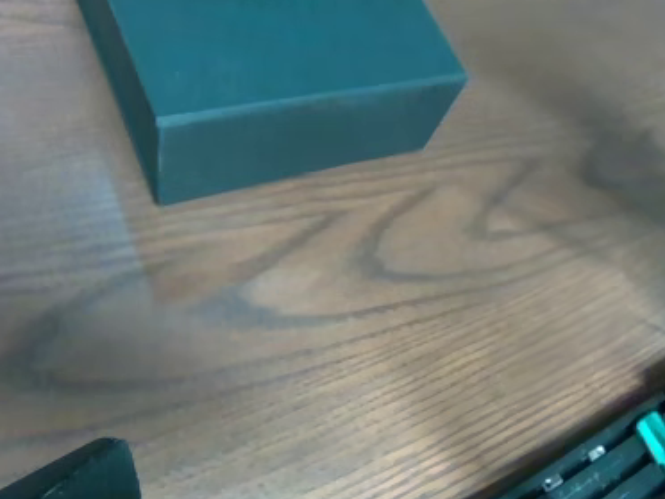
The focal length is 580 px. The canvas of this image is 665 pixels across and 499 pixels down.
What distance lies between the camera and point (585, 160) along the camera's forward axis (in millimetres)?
497

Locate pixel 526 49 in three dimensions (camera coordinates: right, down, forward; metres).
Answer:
(0.186, -0.192, 0.542)

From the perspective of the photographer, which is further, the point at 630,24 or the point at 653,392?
the point at 630,24

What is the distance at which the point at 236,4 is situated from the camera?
0.348 metres

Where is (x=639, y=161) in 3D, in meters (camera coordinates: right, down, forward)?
(0.288, -0.083, 0.517)

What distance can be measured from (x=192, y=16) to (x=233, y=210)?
0.377 ft

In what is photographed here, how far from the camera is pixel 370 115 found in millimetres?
371

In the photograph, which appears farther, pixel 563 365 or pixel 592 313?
pixel 592 313

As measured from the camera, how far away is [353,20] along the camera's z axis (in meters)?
0.369

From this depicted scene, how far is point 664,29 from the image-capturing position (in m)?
0.634

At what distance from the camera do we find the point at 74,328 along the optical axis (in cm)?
32.6

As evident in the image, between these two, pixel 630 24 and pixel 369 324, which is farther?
pixel 630 24

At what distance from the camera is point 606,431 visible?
1.197 feet

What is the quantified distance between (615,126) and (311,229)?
0.333m

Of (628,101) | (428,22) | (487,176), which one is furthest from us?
(628,101)

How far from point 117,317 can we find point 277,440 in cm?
11.2

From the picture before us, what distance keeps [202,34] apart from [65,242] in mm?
140

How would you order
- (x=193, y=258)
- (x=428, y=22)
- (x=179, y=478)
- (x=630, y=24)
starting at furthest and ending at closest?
(x=630, y=24) → (x=428, y=22) → (x=193, y=258) → (x=179, y=478)

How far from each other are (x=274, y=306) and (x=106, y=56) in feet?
0.620

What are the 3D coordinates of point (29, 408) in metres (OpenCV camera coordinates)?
(-0.149, 0.079, 0.303)

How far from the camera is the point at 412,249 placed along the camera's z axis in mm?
405

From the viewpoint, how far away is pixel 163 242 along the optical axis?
1.183ft

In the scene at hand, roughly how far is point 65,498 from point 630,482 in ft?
1.222
